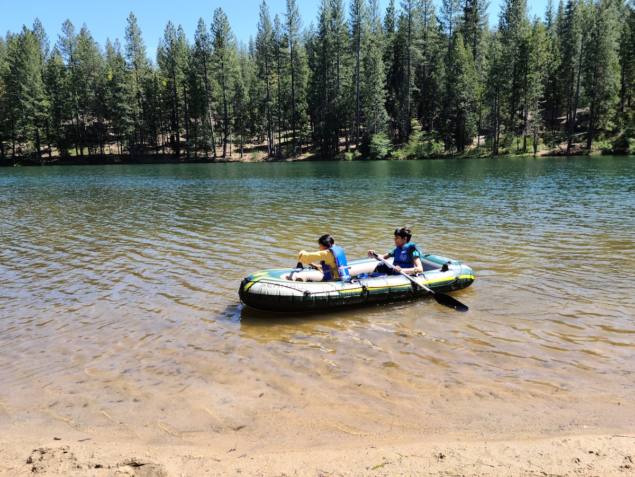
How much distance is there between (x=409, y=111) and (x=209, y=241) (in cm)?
4783

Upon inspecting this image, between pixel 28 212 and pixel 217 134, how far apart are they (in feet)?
152

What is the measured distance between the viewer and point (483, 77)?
54.7 metres

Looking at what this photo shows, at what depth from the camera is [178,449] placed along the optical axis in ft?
10.6

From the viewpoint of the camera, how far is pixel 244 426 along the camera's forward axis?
3.60m

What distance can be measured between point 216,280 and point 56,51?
246 feet

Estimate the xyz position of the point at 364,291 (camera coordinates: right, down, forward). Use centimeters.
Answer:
(78, 88, 677)

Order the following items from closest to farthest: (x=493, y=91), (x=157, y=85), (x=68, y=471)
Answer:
1. (x=68, y=471)
2. (x=493, y=91)
3. (x=157, y=85)

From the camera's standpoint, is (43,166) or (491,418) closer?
(491,418)

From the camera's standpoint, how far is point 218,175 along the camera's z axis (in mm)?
34188

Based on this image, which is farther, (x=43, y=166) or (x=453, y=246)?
(x=43, y=166)

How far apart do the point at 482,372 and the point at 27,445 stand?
4.34 m

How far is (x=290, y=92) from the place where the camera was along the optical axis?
59406 millimetres

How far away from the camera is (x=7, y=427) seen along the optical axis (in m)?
3.58

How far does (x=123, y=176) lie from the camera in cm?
3469

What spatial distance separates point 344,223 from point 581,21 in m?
48.7

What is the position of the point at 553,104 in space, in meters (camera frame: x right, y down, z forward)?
(30.94, -17.57, 53.53)

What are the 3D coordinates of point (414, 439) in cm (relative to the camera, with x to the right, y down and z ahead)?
(80, 165, 338)

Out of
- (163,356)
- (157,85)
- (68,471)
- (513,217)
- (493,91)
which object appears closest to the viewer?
(68,471)

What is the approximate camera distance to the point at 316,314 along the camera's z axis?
21.7 feet

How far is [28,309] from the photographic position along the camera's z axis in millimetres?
6656

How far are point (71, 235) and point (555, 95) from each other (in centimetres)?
5828

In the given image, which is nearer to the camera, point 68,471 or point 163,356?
point 68,471
